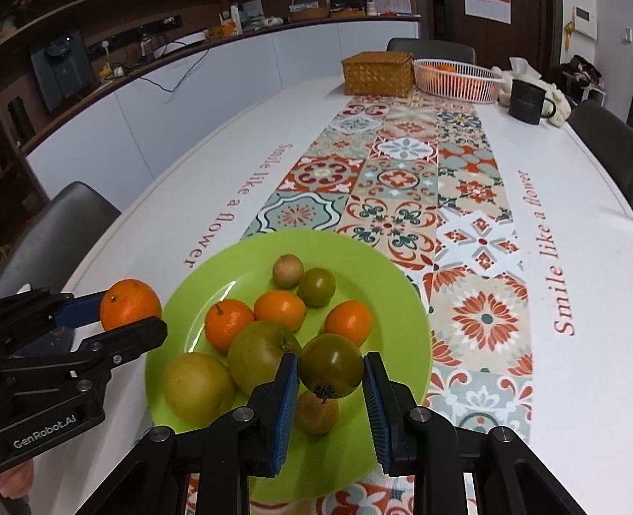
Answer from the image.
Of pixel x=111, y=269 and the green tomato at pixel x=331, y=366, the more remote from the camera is pixel x=111, y=269.
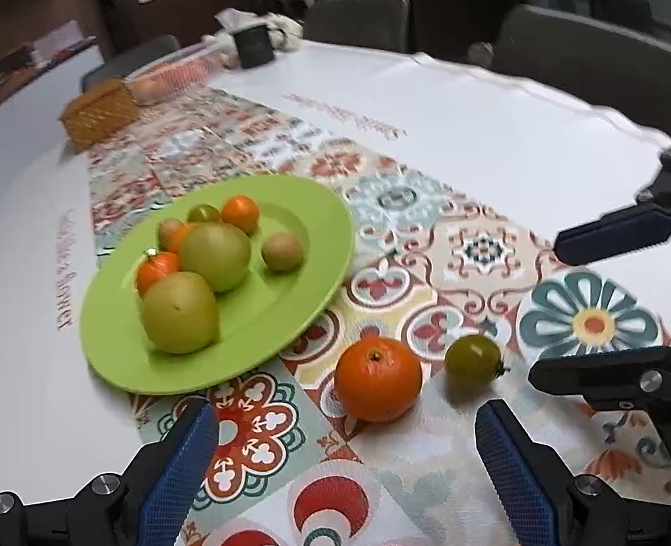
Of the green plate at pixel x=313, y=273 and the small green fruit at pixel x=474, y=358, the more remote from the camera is the green plate.
